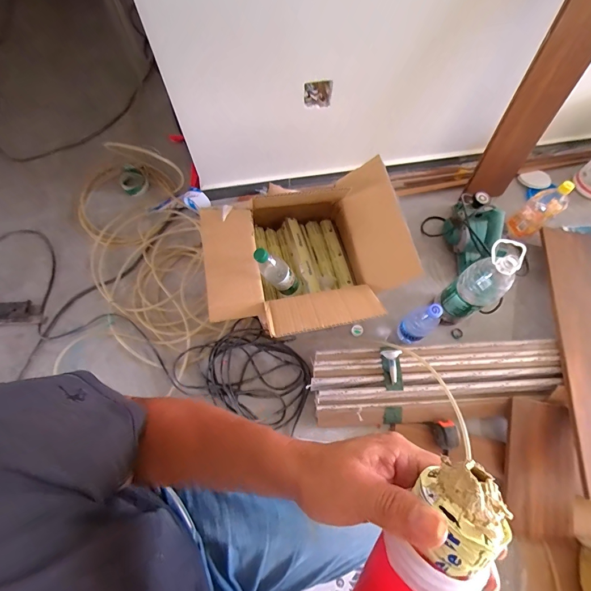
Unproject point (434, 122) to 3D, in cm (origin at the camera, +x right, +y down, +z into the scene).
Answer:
(46.7, -57.9, 108.4)

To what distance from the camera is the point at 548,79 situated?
2.668 ft

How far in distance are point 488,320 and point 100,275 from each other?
1.252 m

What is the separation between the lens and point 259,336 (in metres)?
0.934

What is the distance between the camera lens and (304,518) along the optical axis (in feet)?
1.537

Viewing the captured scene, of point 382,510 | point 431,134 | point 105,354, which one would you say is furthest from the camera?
point 431,134

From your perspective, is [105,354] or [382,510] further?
[105,354]

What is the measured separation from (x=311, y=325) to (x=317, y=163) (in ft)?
2.121

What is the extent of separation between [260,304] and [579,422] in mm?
792

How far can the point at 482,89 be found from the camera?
1.012 m

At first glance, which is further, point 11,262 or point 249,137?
point 11,262

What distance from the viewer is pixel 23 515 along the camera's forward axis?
0.188 m

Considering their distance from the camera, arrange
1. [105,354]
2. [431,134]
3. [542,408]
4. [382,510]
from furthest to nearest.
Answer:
[431,134]
[105,354]
[542,408]
[382,510]

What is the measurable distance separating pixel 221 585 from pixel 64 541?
36.2cm

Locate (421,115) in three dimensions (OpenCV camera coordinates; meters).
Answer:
(0.413, -0.587, 1.058)

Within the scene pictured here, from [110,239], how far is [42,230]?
253 millimetres

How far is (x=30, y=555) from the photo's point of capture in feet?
0.602

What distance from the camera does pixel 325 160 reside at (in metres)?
1.082

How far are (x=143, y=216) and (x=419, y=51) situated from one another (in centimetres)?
100.7

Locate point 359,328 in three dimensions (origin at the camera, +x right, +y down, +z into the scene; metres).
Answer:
(0.187, 0.095, 0.938)

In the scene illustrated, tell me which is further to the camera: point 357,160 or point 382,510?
point 357,160

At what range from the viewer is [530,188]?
46.94 inches

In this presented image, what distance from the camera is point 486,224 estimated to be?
0.978 metres
